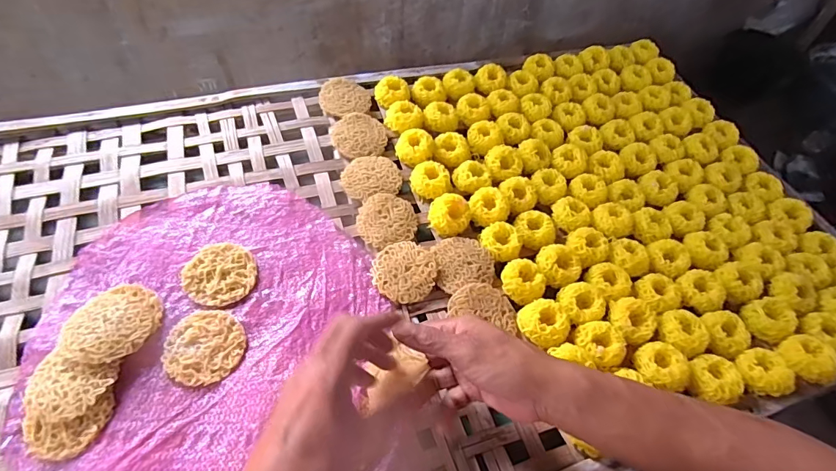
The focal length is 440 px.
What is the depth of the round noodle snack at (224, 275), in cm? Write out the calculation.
Endpoints: (180, 275), (257, 275)
Real size ≈ 8.4 cm
Size in pixels = 257 − 180 = 77 px
Distance = focal length × real size ÷ size in pixels = 440 × 8.4 ÷ 77 = 48.0 cm
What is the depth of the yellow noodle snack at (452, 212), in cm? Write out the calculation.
Endpoints: (448, 193), (448, 237)
Real size ≈ 5.5 cm
Size in pixels = 237 − 193 = 44 px
Distance = focal length × real size ÷ size in pixels = 440 × 5.5 ÷ 44 = 55.0 cm
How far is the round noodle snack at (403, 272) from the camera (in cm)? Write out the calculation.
Endpoints: (370, 271), (437, 271)
Real size ≈ 7.5 cm
Size in pixels = 437 − 370 = 67 px
Distance = focal length × real size ÷ size in pixels = 440 × 7.5 ÷ 67 = 49.3 cm
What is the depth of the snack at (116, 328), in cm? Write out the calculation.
Endpoints: (72, 357), (155, 292)
Real size ≈ 10.3 cm
Size in pixels = √((155 − 72)² + (357 − 292)²) = 105 px
Distance = focal length × real size ÷ size in pixels = 440 × 10.3 ÷ 105 = 43.2 cm
